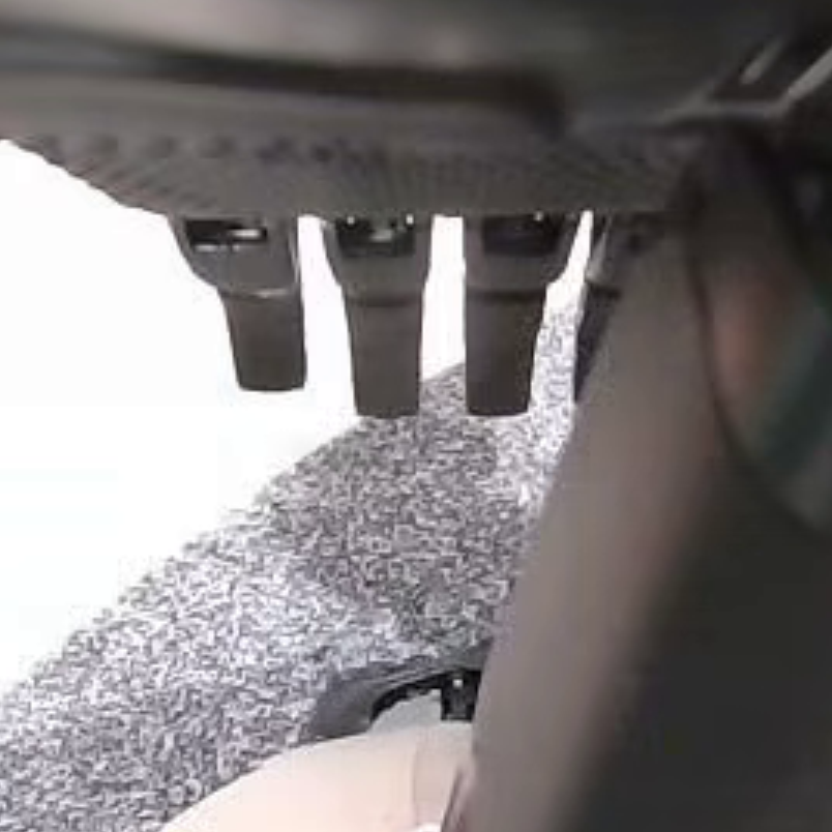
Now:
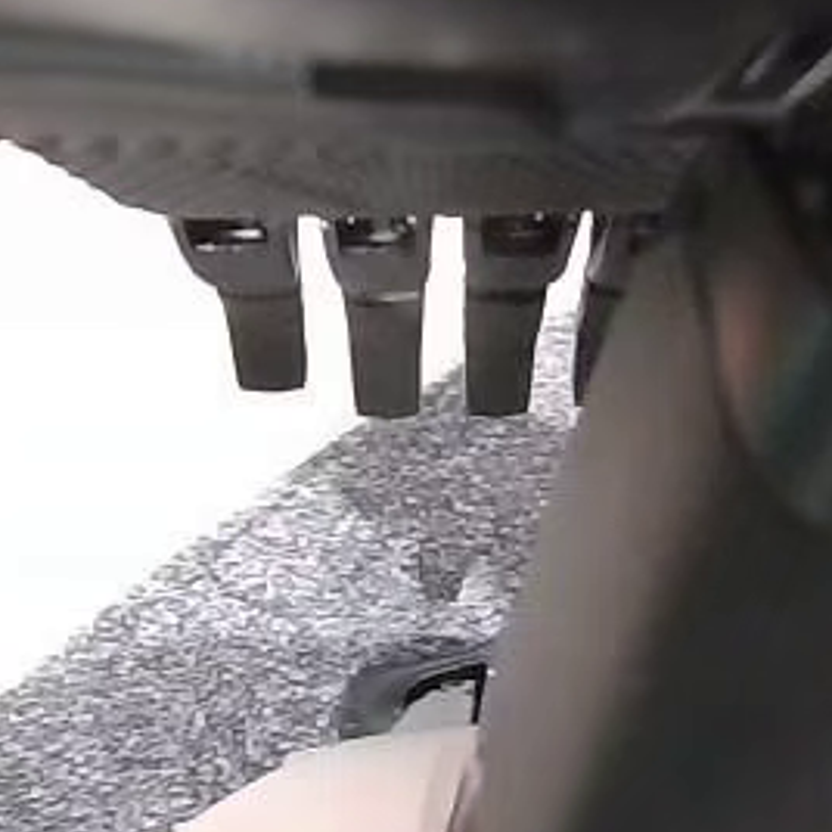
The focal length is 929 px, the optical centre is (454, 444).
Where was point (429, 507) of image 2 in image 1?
[392, 523]
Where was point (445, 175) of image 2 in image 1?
on the gripper
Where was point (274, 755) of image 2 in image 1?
[245, 772]
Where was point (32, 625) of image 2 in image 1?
[0, 652]
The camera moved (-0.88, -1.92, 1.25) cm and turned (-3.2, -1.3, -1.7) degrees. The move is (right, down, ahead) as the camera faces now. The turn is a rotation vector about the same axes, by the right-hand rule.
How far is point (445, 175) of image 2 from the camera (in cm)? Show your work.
Match in image 1: it moves with the camera, so can't triangulate
Depth by eye ≈ 7.3 cm
